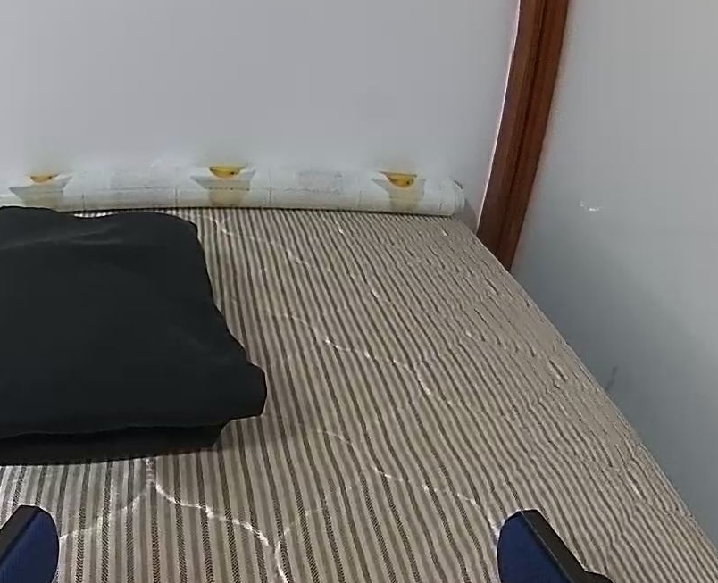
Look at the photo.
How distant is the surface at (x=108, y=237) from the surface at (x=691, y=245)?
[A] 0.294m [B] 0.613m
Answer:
B
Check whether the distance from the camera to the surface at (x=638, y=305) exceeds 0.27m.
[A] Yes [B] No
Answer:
A
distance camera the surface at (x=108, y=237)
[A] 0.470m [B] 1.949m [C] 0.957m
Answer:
A
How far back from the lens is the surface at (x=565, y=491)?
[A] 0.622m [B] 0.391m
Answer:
B
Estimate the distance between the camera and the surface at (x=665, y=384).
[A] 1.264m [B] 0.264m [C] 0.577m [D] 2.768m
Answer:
C
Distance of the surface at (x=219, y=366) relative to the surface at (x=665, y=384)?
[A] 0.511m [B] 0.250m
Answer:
A
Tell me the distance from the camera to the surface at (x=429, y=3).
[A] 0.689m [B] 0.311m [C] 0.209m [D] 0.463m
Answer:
A
